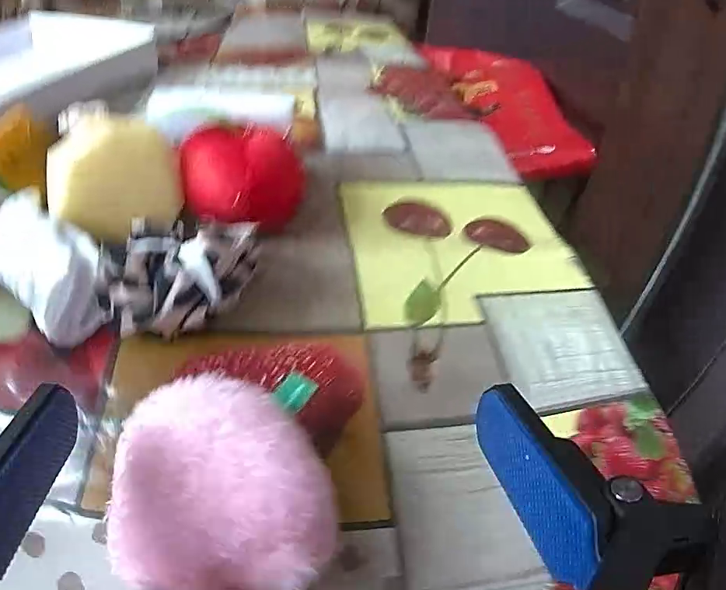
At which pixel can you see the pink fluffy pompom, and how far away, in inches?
(223,487), 4.2 in
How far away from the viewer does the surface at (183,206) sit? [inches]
8.4 in.
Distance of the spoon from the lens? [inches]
No spoon in this image.
